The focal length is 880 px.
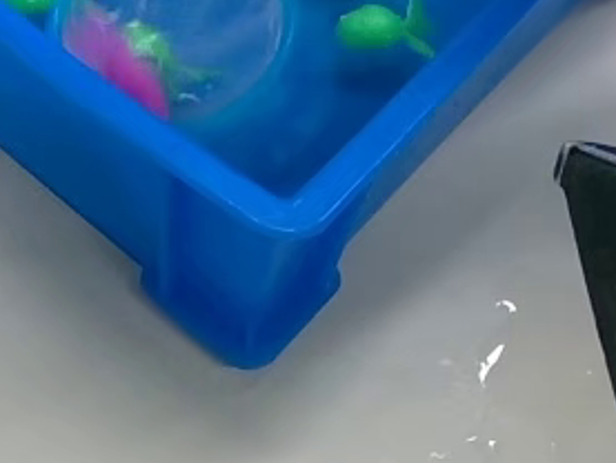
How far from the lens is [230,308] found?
23.9cm

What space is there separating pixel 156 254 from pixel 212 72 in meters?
0.069

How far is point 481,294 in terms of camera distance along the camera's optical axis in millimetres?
280

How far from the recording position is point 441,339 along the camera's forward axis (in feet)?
0.884

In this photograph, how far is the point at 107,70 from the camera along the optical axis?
0.267 meters

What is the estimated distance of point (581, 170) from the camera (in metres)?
0.099

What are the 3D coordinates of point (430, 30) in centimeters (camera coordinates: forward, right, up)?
(31.3, 4.2, 7.1)

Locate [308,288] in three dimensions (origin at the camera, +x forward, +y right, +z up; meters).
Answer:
(0.247, -0.001, -0.016)

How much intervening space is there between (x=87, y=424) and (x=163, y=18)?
0.135 metres

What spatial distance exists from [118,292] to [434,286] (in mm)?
98

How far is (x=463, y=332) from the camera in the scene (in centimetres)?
27.2

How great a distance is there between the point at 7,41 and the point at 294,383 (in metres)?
0.123

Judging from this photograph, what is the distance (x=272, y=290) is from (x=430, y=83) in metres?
0.066

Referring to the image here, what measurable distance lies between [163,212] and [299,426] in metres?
0.074

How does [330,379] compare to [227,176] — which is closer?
[227,176]

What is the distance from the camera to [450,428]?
253 millimetres

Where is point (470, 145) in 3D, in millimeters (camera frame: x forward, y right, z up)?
(304, 54, 29)

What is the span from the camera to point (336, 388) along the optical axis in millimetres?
255

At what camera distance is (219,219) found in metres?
0.211
